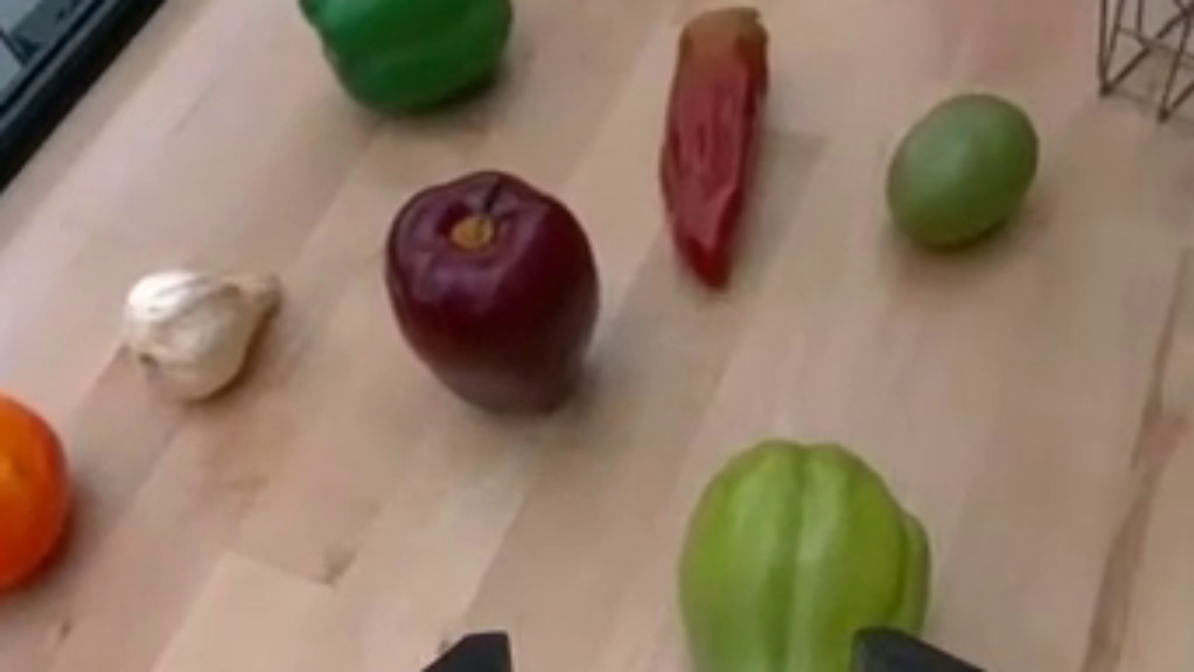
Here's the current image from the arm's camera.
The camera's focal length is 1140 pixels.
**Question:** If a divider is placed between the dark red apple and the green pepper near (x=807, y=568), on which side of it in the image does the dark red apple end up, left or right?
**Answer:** left

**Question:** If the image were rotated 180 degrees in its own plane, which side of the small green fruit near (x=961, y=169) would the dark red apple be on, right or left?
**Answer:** right

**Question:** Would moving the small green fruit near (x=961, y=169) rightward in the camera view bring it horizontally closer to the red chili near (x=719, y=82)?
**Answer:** no

